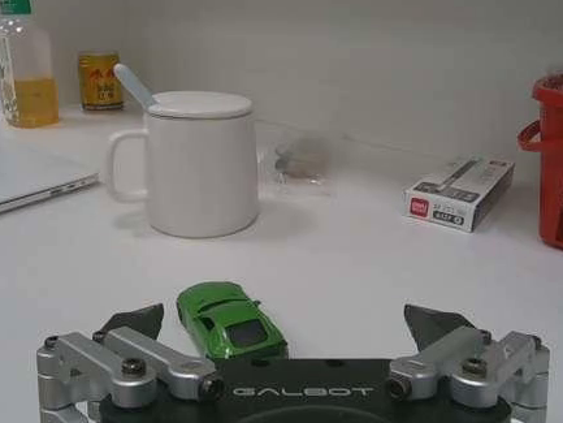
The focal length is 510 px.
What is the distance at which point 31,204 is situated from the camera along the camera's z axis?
429 mm

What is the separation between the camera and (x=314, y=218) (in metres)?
0.428

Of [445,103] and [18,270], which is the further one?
[445,103]

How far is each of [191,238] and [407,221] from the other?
178mm

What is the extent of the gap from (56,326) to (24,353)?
0.97 inches

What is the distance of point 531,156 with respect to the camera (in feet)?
1.750

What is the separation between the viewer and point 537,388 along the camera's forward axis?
0.168 m

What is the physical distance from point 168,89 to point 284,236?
1.844 ft

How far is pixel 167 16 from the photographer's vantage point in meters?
0.819

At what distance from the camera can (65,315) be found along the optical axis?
284 millimetres

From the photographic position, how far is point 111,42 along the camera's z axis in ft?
2.858

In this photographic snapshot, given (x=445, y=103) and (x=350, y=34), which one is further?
(x=350, y=34)

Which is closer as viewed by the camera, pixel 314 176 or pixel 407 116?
pixel 314 176

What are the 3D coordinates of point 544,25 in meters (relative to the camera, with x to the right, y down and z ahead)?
(0.254, -0.180, 0.493)

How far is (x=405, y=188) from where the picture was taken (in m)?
0.504

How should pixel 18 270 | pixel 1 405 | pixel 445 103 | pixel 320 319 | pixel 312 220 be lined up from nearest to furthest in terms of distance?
pixel 1 405 → pixel 320 319 → pixel 18 270 → pixel 312 220 → pixel 445 103

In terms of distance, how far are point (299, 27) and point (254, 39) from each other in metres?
0.083

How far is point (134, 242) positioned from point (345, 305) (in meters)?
0.165

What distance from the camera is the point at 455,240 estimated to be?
0.396 metres

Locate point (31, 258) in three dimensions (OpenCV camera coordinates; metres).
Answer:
(-0.173, 0.033, 0.344)

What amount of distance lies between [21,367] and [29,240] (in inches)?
5.94

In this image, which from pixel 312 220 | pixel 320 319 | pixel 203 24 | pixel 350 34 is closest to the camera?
pixel 320 319

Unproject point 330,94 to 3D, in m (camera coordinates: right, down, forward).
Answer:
(0.064, -0.154, 0.666)
